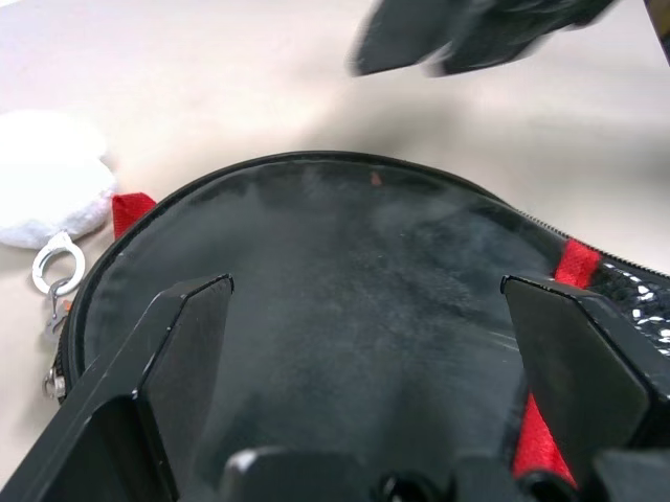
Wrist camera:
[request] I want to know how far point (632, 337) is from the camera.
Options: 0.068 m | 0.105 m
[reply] 0.068 m
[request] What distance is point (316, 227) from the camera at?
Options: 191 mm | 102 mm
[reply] 191 mm
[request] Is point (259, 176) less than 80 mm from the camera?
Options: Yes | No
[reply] No
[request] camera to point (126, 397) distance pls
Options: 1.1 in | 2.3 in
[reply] 2.3 in
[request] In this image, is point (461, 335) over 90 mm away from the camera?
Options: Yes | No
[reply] Yes
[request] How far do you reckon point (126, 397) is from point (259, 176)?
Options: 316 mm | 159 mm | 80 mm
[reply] 159 mm
